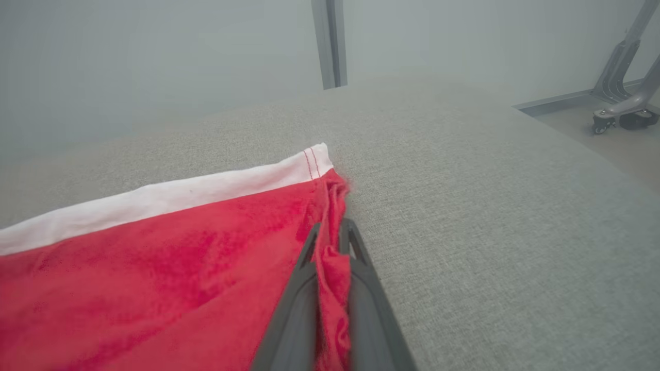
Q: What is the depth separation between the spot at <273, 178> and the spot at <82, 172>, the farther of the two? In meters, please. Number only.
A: 0.087
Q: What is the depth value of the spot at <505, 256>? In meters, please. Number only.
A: 0.139
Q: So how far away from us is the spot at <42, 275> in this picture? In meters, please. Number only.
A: 0.131
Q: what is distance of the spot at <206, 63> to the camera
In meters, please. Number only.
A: 0.540
